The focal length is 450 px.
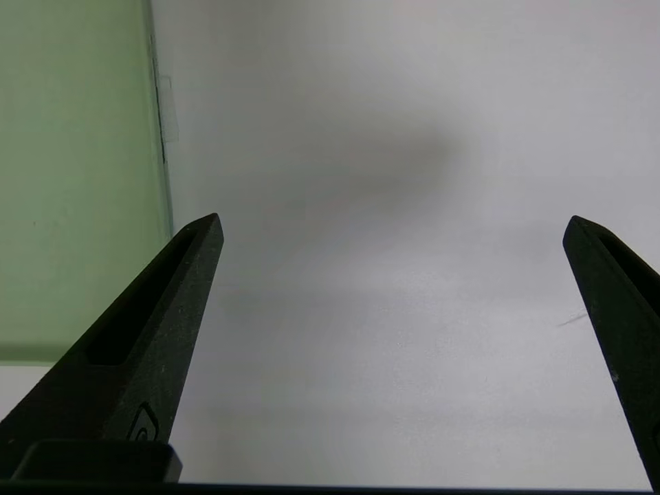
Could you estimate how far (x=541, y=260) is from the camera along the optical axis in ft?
0.691

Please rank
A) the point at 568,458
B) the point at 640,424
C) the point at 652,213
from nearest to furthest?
the point at 640,424 → the point at 652,213 → the point at 568,458

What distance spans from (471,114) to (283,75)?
0.089 m

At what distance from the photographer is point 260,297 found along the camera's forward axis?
0.230 m

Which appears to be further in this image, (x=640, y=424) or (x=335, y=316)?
(x=335, y=316)

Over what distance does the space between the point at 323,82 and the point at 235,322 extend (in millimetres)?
127

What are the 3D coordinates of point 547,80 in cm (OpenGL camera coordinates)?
(9.9, 7.6, -19.7)

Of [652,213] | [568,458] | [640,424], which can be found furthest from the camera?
[568,458]

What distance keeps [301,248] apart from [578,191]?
13.5cm

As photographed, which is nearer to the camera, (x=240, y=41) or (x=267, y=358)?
(x=240, y=41)

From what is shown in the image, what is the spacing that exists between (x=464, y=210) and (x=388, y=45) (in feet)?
0.275

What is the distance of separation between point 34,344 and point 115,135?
12.3cm

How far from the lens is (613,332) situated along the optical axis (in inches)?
3.60

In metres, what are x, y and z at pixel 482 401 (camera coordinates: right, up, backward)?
(0.079, -0.080, -0.227)

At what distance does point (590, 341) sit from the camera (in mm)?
215

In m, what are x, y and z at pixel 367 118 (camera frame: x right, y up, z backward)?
(0.018, 0.060, -0.209)

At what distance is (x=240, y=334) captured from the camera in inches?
9.25

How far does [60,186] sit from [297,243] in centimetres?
12.3

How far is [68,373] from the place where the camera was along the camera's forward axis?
0.072 metres

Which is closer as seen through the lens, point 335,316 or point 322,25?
point 322,25

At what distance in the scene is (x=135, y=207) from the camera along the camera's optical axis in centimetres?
22.8

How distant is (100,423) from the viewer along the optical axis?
6.3 centimetres

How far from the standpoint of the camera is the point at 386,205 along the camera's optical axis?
0.215 m
